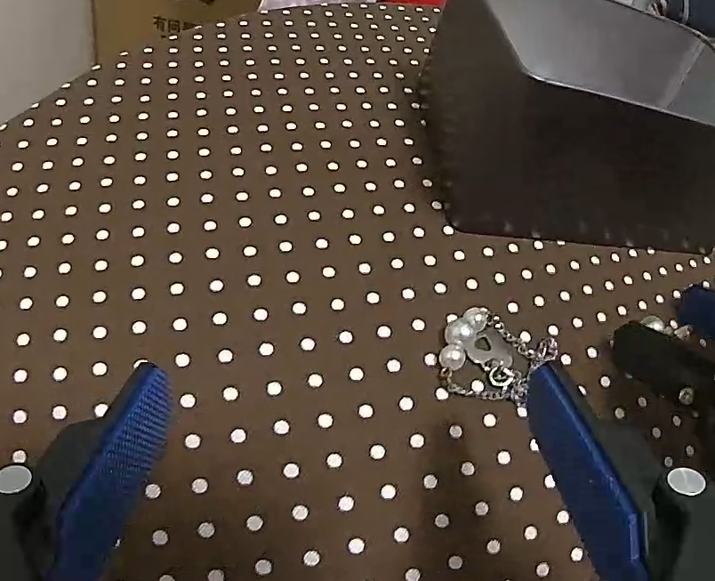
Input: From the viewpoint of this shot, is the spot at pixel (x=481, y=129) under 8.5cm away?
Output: no
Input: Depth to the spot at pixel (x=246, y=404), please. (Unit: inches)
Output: 5.7in
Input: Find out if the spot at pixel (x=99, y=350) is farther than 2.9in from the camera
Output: yes
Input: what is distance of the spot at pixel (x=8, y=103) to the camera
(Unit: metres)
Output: 0.761m
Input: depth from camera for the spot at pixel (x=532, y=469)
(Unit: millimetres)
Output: 149mm
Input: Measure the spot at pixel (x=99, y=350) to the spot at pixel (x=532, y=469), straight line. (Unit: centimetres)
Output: 12.7cm
